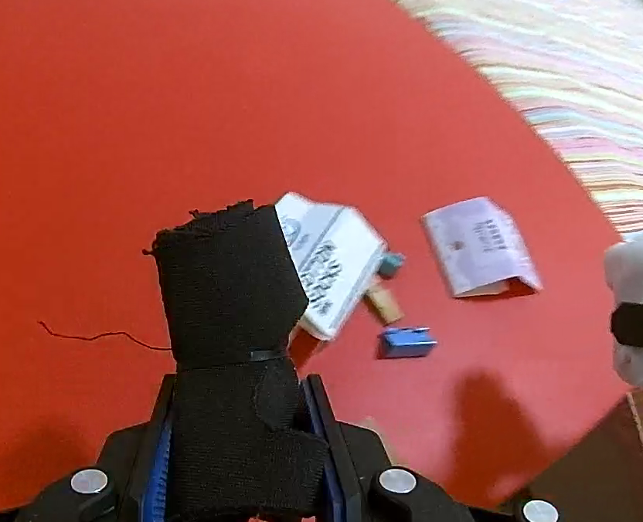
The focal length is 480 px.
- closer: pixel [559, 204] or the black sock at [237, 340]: black sock at [237, 340]
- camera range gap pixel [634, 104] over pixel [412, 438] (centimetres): 52
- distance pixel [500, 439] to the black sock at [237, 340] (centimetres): 19
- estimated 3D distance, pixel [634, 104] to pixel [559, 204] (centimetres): 62
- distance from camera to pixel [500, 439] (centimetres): 23
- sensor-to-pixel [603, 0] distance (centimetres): 135
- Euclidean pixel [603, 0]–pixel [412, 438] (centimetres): 186
